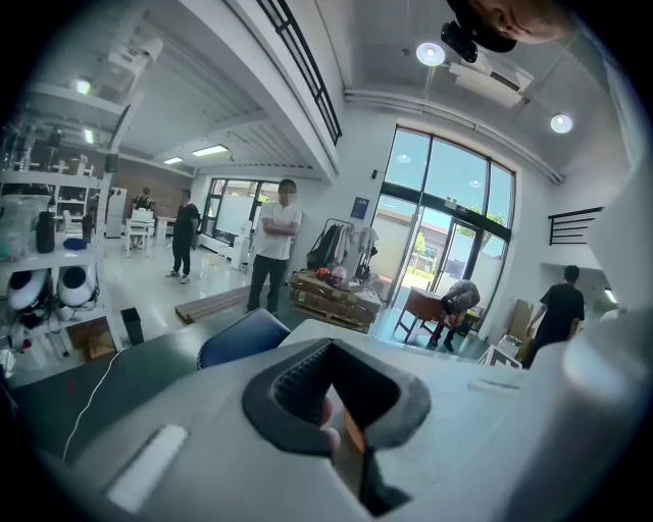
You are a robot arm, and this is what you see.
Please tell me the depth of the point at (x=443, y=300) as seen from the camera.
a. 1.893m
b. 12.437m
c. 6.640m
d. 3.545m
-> a.
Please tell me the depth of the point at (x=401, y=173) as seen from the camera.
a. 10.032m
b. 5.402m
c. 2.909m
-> c.
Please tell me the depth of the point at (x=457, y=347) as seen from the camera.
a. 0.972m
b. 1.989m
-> b.
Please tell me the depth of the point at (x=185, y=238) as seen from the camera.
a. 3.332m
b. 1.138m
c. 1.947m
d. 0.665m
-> c.
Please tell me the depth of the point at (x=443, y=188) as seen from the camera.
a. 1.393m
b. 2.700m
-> b.
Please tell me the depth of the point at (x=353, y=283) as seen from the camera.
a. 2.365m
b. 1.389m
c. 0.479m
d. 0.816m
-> a.
